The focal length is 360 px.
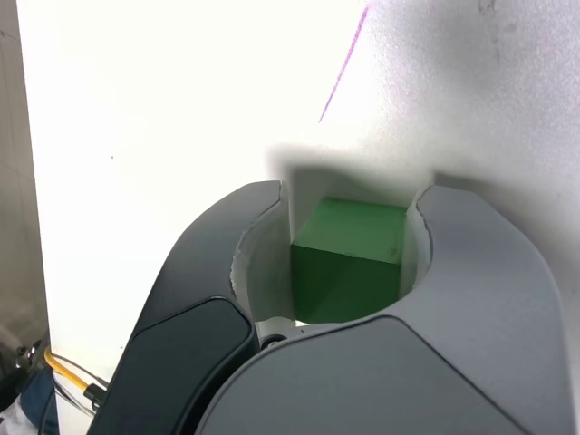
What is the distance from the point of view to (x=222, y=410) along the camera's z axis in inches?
2.06

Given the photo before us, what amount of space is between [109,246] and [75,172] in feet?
0.181

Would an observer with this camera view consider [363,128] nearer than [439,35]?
No

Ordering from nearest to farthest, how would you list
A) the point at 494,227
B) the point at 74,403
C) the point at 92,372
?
1. the point at 494,227
2. the point at 92,372
3. the point at 74,403

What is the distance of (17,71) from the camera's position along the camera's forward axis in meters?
1.380

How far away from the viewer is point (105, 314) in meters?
0.300

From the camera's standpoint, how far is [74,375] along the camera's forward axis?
1.219 ft

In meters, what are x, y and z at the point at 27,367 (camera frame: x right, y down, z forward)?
(-1.885, 1.085, 2.543)

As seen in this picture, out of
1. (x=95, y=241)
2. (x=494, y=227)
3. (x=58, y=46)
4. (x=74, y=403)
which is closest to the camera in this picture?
(x=494, y=227)

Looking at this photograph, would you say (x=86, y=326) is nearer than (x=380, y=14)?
No

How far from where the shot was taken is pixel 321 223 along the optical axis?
0.134 meters

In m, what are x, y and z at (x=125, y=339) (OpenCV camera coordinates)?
(-0.142, 0.106, 0.308)

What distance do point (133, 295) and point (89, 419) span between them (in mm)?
322

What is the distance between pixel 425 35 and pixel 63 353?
1.467 ft

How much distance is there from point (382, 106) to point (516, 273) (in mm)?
82

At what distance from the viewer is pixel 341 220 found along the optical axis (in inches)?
5.36

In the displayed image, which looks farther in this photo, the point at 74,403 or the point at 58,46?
the point at 74,403

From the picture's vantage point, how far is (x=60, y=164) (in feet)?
0.724

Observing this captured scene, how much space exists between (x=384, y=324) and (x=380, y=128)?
0.093 meters

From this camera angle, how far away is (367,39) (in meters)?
0.122

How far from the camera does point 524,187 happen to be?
126 mm

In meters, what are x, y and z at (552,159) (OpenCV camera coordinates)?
(0.090, -0.020, 0.119)

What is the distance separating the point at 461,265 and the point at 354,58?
0.087m
